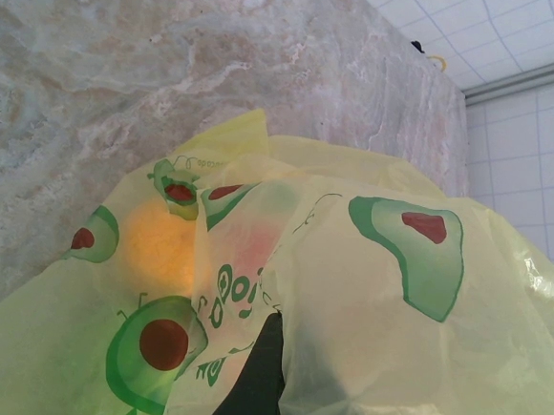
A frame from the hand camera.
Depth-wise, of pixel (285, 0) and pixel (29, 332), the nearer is pixel (29, 332).
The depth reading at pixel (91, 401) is 7.8 inches.
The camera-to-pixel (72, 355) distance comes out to 7.9 inches.
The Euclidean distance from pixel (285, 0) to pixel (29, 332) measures 15.0 inches.
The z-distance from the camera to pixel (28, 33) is 8.9 inches.
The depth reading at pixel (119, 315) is 8.6 inches.
